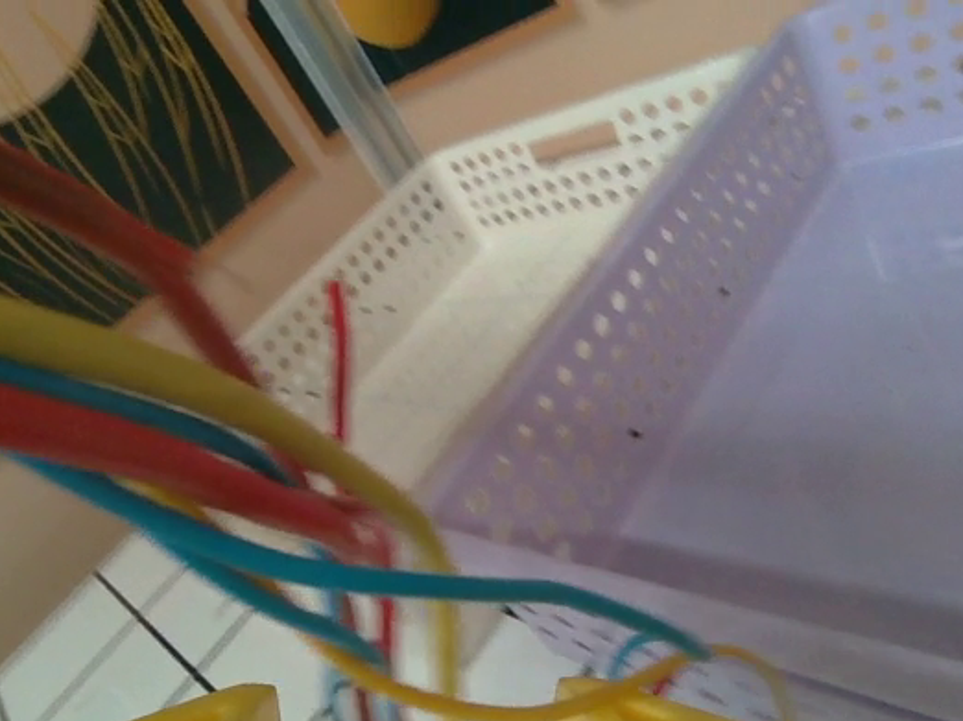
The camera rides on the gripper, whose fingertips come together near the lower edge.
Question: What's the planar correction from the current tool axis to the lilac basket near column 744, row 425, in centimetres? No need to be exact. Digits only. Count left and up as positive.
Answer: (-13, -5)

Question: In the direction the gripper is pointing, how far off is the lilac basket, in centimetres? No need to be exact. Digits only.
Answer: 19

